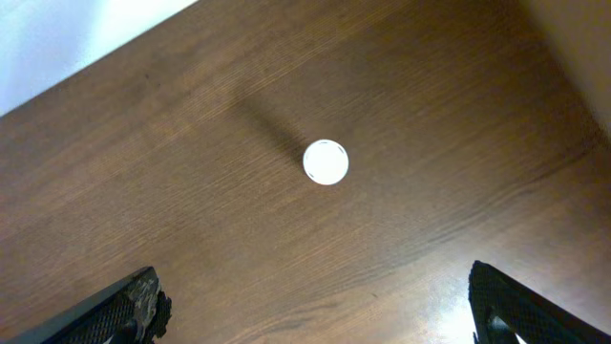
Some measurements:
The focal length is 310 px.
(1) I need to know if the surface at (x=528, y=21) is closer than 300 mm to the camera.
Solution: no
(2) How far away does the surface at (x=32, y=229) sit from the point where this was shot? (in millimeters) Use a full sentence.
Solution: The estimated depth of the surface at (x=32, y=229) from the camera is 394 mm.
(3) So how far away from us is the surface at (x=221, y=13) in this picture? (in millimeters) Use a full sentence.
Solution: The surface at (x=221, y=13) sits 403 mm from the camera.
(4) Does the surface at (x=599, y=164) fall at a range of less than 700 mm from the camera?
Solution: yes
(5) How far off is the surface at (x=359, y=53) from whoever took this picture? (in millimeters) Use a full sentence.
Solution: The surface at (x=359, y=53) is at a depth of 388 mm.
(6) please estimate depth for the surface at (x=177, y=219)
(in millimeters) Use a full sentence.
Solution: The surface at (x=177, y=219) has a depth from the camera of 384 mm.
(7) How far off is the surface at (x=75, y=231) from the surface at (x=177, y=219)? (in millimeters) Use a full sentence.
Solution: The straight-line distance between the surface at (x=177, y=219) and the surface at (x=75, y=231) is 134 mm.
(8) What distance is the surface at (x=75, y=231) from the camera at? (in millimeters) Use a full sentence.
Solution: The camera sees the surface at (x=75, y=231) at a depth of 390 mm.
